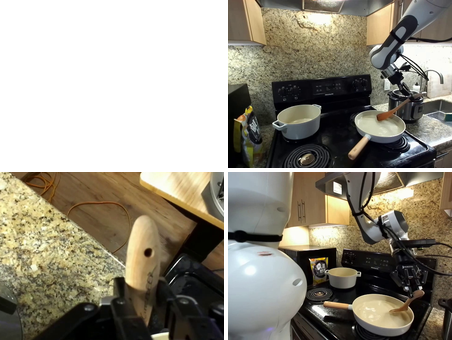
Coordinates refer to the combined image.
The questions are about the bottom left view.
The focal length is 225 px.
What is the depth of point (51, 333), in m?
0.099
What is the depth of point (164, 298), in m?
0.135
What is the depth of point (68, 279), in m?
0.451
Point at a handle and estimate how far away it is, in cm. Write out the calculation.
Position in the image: (143, 241)
Edge pixels: (125, 269), (159, 270)
Size in pixels = sqrt((159 - 125)^2 + (270 - 269)^2) = 34 px
Physical size ≈ 2.2 cm
Depth = focal length * physical size / size in pixels = 225 * 2.2 / 34 = 14.6 cm
